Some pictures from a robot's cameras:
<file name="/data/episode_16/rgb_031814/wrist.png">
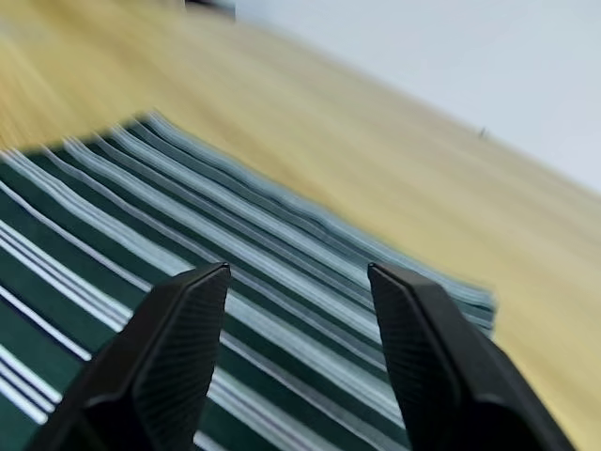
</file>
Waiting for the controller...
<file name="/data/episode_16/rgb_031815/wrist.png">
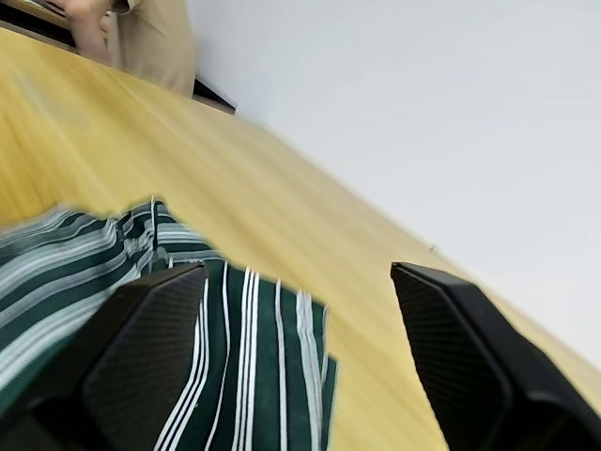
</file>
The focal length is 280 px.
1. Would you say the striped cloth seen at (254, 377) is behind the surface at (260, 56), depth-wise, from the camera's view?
No.
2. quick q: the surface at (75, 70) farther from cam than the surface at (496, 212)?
No.
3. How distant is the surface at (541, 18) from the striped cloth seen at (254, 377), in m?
0.749 m.
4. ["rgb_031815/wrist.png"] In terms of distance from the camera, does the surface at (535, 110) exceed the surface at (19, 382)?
Yes.
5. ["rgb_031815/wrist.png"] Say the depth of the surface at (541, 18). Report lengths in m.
0.501 m.
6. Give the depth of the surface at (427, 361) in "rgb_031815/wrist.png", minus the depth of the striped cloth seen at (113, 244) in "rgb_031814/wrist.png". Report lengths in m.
-0.091 m.
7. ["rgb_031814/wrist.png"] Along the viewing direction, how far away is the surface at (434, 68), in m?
0.550 m.
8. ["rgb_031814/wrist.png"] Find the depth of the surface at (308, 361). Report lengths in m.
0.151 m.
